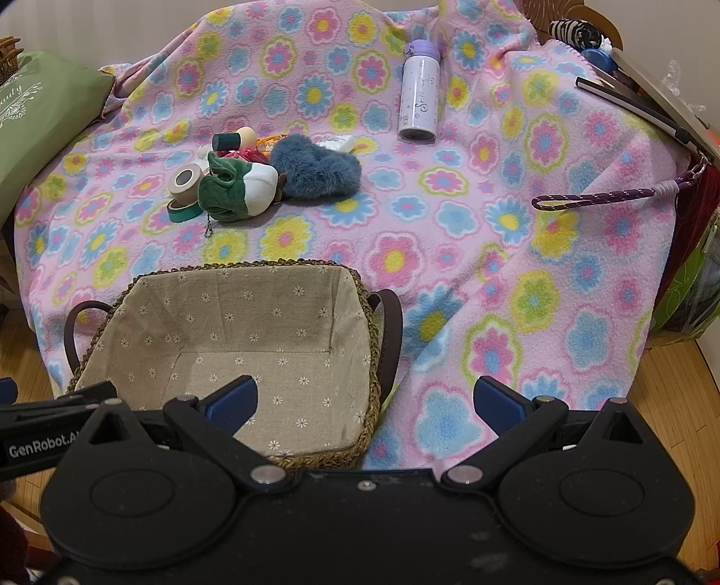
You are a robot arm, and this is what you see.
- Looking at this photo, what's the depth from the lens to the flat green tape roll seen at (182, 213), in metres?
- 0.350 metres
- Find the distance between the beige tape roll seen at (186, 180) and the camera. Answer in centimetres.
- 35.8 centimetres
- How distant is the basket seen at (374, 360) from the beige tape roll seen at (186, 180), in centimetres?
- 32.6 centimetres
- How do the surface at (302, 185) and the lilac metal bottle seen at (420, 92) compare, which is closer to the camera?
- The surface at (302, 185)
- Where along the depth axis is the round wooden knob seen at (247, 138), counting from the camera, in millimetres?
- 371 millimetres
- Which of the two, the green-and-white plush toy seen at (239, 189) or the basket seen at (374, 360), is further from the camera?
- The green-and-white plush toy
